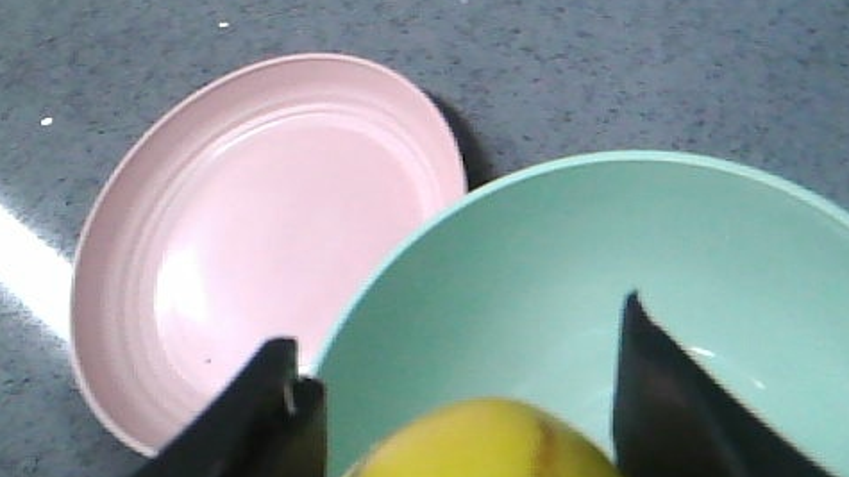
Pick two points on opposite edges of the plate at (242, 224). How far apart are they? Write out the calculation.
True span ~ 19.7 cm
Edge pixels: (89, 404), (388, 70)
Span in pixels = sqrt((388 - 89)**2 + (404 - 70)**2) = 448 px
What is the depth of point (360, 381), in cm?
28.9
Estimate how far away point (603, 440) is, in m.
0.321
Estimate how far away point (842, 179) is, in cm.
35.3
